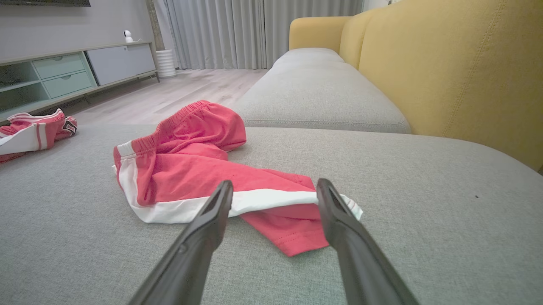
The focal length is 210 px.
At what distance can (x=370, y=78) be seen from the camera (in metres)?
1.105

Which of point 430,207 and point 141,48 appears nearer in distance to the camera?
point 430,207

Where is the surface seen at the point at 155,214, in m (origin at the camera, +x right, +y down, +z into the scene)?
(-0.119, 0.046, 0.213)

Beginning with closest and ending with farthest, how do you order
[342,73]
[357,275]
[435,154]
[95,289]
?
[357,275] → [95,289] → [435,154] → [342,73]

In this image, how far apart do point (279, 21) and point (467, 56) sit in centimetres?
342.8

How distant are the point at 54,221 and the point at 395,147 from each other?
484 mm

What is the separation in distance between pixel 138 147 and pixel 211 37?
12.992 ft

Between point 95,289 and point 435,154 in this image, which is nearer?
point 95,289

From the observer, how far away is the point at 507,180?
27.4cm

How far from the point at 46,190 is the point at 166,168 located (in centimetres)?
19.7

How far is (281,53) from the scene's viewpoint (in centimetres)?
340.0

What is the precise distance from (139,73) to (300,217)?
3064 mm

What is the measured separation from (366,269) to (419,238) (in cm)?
17.8

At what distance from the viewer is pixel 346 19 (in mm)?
2304

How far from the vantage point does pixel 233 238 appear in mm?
199

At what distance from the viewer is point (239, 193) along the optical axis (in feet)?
0.662

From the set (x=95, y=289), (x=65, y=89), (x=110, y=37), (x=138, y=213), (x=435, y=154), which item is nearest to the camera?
(x=95, y=289)

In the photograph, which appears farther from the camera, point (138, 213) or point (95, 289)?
point (138, 213)

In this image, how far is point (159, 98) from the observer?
213.2 cm

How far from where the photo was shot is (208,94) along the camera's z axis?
2191mm

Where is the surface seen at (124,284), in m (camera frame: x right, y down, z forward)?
(-0.124, 0.097, 0.171)

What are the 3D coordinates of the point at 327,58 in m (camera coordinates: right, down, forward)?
(0.402, -0.801, 1.494)

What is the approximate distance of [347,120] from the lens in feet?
1.862
